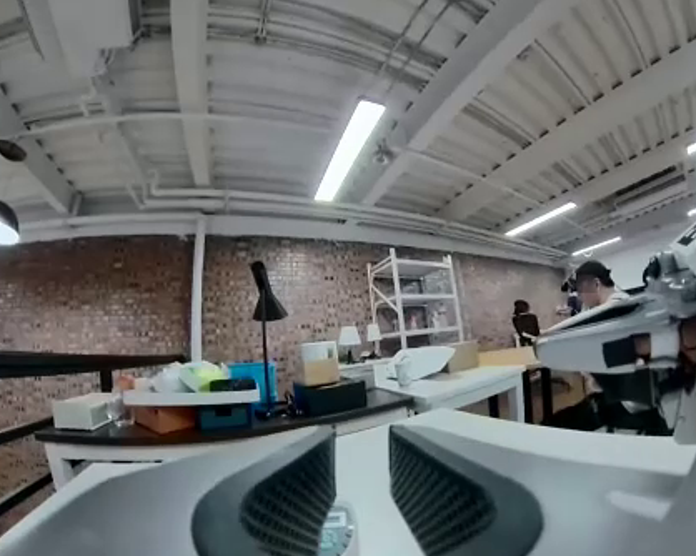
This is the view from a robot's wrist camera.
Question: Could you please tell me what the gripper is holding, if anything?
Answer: Nothing; its jaws are open

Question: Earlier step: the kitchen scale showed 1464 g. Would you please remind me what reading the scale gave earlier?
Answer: 1464 g

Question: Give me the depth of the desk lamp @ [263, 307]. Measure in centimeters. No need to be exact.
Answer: 83 centimetres.

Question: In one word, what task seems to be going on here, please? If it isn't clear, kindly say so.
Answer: Unclear

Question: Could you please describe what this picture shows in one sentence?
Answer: A wide-angle view from a gripper shows a workshop-like room with brick walls, tables holding boxes and lamps, a white shelving unit, and a person in a dark cap near robotic equipment on the right.

